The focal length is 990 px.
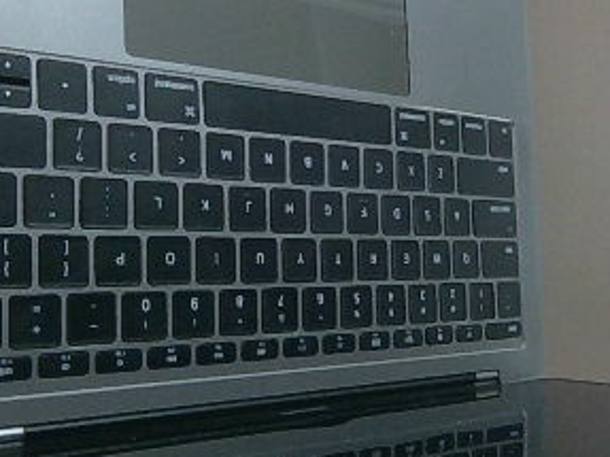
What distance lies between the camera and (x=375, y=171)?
405mm

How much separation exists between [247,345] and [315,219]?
0.187ft

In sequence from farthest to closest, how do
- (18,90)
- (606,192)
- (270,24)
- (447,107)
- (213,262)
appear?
1. (606,192)
2. (447,107)
3. (270,24)
4. (213,262)
5. (18,90)

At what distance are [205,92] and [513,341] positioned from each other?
194mm

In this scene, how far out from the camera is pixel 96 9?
33.1cm

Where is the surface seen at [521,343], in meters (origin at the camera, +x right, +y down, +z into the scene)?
(0.101, 0.054, 0.458)

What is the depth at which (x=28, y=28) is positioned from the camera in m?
0.316

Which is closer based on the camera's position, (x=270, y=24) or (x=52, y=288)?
(x=52, y=288)

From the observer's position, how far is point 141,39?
1.117 ft

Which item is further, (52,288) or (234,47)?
(234,47)

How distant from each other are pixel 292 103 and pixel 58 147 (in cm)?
9.9

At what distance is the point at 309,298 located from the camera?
0.378 metres

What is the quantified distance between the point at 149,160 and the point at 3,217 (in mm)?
55

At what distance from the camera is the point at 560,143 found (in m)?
0.504

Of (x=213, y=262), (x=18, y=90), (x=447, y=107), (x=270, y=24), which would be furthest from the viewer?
(x=447, y=107)

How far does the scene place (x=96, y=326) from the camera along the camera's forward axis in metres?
0.323

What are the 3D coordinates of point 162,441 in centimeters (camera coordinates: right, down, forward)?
(-4.6, 6.9, 32.5)

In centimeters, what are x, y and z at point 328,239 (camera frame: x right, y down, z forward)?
(0.9, 0.4, 38.6)

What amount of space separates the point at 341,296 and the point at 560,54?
0.679 feet

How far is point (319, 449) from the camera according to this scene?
0.305 meters

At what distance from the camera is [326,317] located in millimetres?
383

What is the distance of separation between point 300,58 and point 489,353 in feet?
0.525

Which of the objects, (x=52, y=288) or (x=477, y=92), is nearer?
(x=52, y=288)
